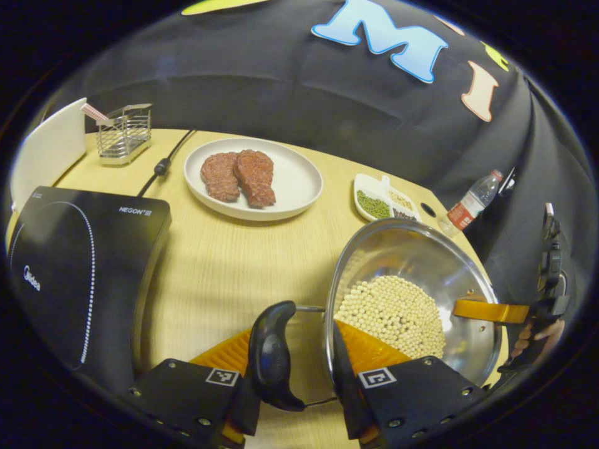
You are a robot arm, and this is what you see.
How far from the camera would you say the spot at column 242, row 199 is?
Options: 7.8 centimetres | 25.9 centimetres | 14.2 centimetres
25.9 centimetres
How far from the camera would you say the spot at column 194, row 101 is?
Options: 11.3 centimetres | 34.5 centimetres | 19.7 centimetres
34.5 centimetres
How far from the camera would you say the spot at column 181, row 247 is?
Options: 36.5 centimetres | 18.2 centimetres
18.2 centimetres
